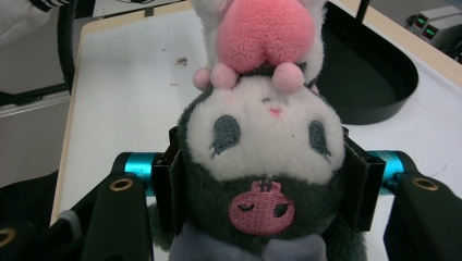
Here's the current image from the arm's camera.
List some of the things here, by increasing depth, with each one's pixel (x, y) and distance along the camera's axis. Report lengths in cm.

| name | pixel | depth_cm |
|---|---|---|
| pink and white plush toy | [281, 39] | 6.5 |
| black tray | [366, 78] | 33.0 |
| gray electronic device | [441, 33] | 122.5 |
| gray electronic device | [423, 19] | 129.2 |

